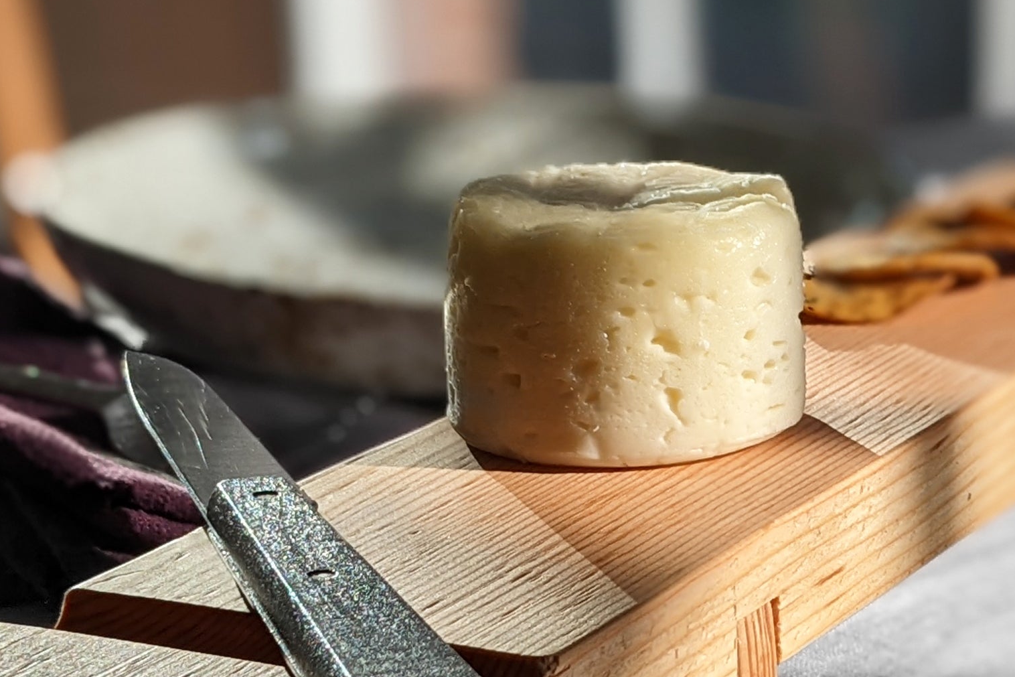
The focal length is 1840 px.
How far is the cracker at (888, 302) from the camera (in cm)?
66.7
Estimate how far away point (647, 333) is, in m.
0.495
